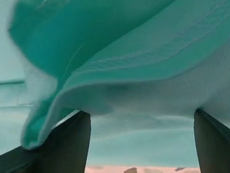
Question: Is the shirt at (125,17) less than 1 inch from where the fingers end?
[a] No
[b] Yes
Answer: [a]

